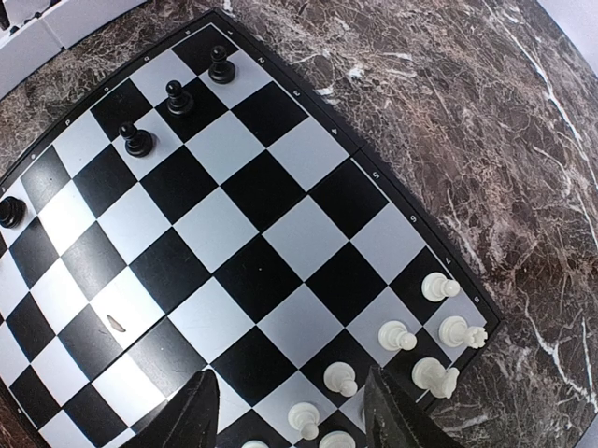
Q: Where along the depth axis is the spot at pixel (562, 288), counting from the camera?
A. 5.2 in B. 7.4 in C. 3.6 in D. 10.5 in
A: B
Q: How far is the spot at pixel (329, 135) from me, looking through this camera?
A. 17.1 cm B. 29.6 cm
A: A
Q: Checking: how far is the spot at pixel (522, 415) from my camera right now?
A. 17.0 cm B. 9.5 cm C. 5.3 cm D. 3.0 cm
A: A
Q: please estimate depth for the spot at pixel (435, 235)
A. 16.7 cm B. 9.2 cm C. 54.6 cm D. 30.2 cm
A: A
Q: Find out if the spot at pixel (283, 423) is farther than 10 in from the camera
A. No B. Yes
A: A
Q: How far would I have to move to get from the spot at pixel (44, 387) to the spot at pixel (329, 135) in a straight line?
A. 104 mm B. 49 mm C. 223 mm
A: C
